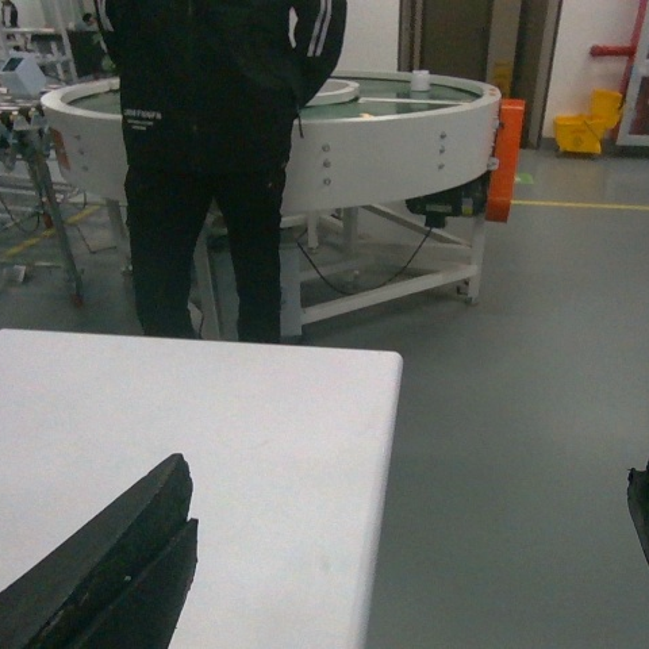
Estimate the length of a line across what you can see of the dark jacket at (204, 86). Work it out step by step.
True size: about 46.0 cm
Edge pixels: (122, 86), (319, 86)
Apparent size = 319 - 122 = 197 px
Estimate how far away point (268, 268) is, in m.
1.442
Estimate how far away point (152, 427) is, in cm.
51.3
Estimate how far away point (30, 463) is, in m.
0.472
